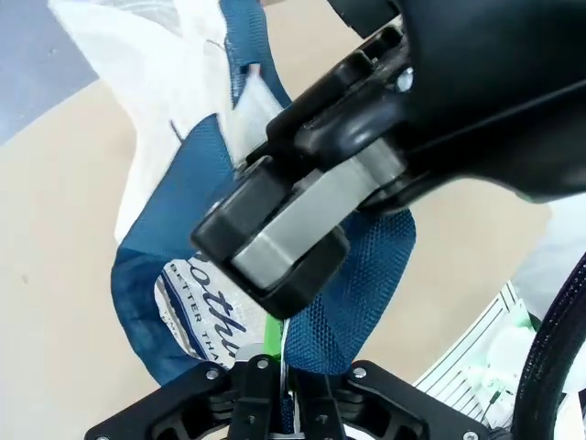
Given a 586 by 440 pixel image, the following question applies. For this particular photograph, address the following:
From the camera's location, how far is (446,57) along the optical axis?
0.144 ft

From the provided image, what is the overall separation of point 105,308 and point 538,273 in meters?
1.579

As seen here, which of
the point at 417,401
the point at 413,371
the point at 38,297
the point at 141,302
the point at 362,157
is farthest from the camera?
the point at 413,371

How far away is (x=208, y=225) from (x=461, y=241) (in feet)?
1.592

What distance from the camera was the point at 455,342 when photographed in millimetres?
438

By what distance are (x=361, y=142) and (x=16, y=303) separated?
1.513 feet

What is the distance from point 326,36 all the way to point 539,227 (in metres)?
0.529

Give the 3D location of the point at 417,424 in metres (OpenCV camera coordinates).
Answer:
(0.036, 0.057, 0.078)

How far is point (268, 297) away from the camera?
72mm

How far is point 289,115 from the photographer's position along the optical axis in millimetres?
90

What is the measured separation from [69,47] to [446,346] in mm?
1872

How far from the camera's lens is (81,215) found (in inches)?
13.78

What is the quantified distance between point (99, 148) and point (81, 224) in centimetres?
9.9

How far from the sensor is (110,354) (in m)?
0.334

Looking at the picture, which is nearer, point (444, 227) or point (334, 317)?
point (334, 317)

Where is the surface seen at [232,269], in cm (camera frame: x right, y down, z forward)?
(-1.3, 1.0, 7.0)

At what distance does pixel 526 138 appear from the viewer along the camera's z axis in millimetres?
43

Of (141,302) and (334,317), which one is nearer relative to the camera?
(334,317)

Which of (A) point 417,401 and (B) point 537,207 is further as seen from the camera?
(B) point 537,207

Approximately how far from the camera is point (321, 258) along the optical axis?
74 millimetres

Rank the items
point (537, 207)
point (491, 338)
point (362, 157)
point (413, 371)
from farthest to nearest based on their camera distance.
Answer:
point (491, 338), point (537, 207), point (413, 371), point (362, 157)

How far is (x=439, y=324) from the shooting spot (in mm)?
437

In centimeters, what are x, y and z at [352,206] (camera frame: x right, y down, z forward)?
(1.2, -0.4, 6.7)
